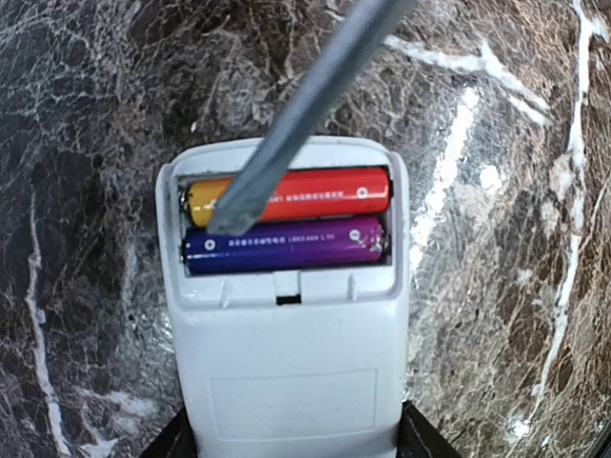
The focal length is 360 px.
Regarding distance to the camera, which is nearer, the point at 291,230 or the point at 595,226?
the point at 291,230

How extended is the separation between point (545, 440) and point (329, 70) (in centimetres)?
15.7

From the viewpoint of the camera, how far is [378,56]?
0.09 metres

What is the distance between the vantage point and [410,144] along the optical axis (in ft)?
0.29

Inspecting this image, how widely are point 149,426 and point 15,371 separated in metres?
0.05

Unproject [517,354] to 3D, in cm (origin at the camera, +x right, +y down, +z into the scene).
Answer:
(7.0, 4.0, 9.9)

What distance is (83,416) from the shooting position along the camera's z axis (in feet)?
0.30

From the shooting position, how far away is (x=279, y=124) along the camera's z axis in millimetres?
83

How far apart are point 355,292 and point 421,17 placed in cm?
7.6

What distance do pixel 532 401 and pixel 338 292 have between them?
9.4 centimetres

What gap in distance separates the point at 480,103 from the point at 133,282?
0.11 metres

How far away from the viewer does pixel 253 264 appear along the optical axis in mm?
76

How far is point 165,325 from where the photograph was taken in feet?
0.29

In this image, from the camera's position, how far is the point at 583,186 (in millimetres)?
95

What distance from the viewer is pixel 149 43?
0.08 meters

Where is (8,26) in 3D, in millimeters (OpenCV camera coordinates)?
(-93, -65, 75)

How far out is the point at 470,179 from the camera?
0.09 m

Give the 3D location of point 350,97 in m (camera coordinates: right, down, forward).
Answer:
(0.011, -0.033, 0.087)

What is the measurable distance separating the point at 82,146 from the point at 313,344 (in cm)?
7.7
